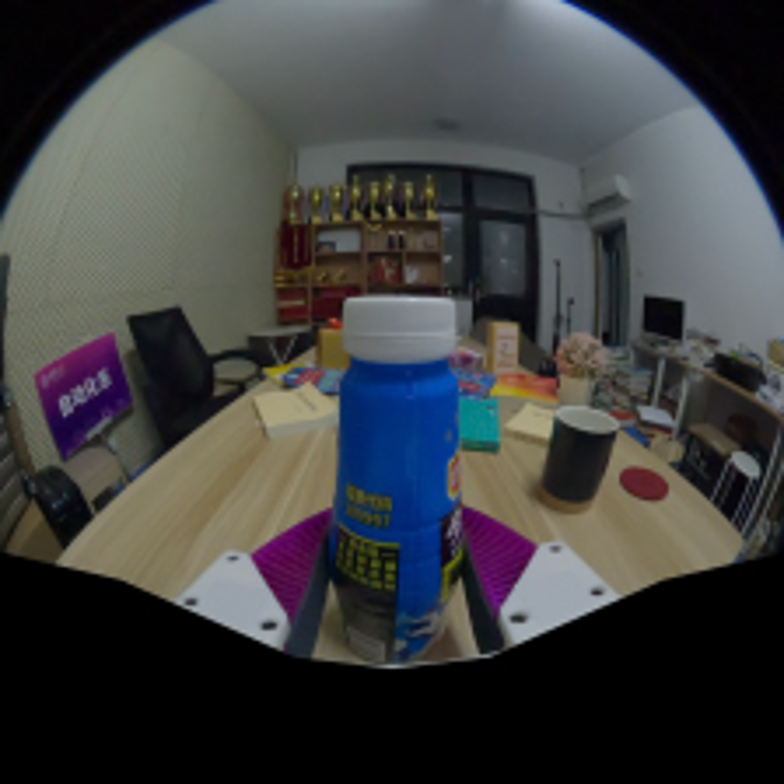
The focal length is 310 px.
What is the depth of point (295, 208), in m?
2.987
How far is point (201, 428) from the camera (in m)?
0.514
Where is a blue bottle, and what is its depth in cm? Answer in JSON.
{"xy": [397, 491], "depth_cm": 10.3}
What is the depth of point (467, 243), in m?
3.337
